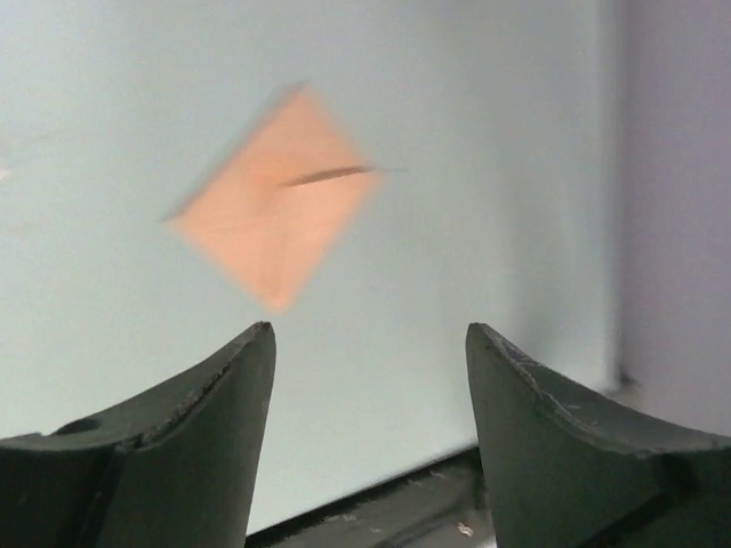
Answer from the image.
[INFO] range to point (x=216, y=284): 37.5 cm
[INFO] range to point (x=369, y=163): 45.4 cm
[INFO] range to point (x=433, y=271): 50.7 cm
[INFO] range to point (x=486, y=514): 56.3 cm
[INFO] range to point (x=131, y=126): 33.6 cm
